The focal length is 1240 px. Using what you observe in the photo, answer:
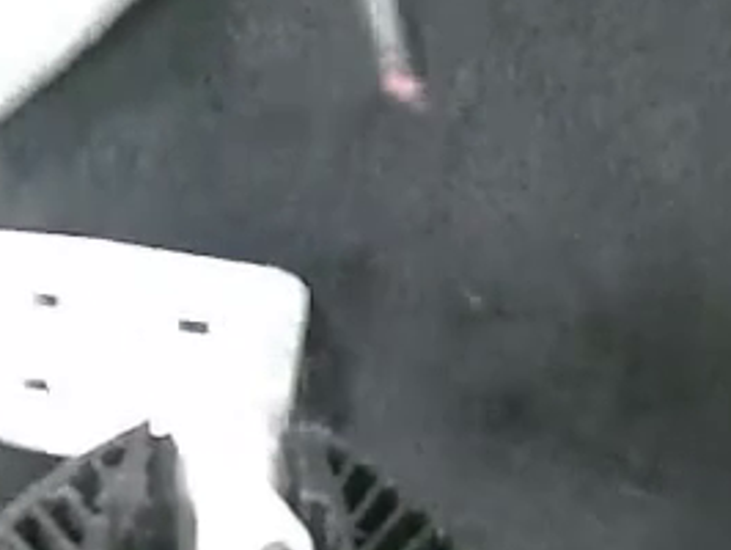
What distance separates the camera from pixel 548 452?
17.3 cm

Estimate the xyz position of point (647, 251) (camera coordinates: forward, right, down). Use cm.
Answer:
(17.0, 3.8, -0.3)

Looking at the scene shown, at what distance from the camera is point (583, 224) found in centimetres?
17.2

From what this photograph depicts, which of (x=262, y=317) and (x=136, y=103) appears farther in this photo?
(x=136, y=103)

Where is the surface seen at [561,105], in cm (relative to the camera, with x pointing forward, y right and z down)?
(17.3, 2.7, -2.3)

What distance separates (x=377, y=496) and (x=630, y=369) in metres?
0.064

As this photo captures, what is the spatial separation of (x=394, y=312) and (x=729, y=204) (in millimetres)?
47

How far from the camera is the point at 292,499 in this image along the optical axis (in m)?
0.121

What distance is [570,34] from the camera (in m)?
0.173

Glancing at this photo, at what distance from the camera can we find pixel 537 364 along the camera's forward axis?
6.82 inches

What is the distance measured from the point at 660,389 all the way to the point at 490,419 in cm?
2.3

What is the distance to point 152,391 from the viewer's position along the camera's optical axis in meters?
0.153

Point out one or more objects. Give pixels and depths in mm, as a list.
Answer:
- small white plug (234, 537): 119 mm
- white block (111, 342): 156 mm

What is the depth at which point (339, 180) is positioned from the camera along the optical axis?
18.0 centimetres

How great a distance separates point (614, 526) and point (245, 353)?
58 mm

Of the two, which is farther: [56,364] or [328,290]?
[328,290]

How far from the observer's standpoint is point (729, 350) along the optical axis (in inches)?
6.61
